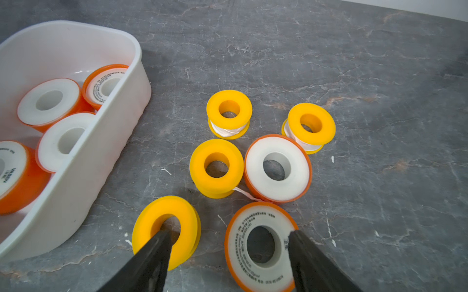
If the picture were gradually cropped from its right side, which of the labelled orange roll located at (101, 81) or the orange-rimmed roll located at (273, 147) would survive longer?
the labelled orange roll

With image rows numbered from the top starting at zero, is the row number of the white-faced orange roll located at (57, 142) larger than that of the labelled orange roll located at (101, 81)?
yes

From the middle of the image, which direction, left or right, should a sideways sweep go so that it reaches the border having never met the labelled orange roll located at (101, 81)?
right

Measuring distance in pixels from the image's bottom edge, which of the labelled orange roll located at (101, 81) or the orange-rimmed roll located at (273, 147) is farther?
the labelled orange roll

